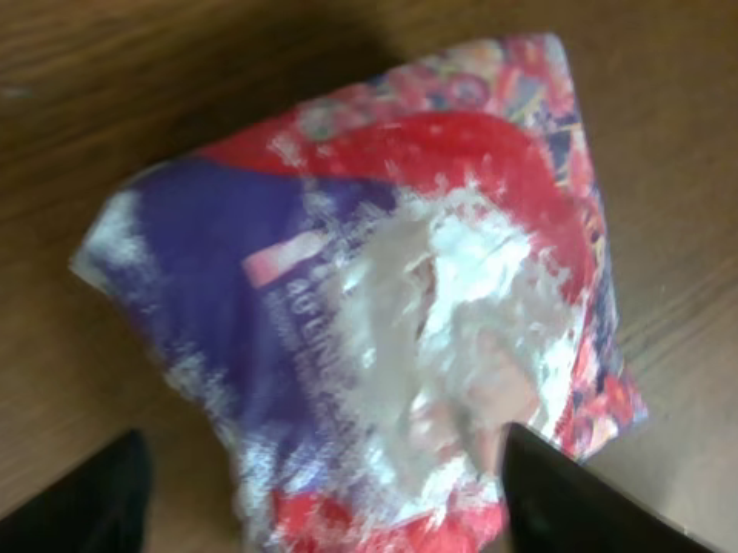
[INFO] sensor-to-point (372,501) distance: 0.113 m
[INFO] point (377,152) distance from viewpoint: 0.105 m
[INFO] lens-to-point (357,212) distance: 0.101 m
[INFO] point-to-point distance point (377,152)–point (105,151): 0.081 m
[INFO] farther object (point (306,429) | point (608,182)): Point (608,182)
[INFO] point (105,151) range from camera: 0.134 m
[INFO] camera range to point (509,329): 0.117 m
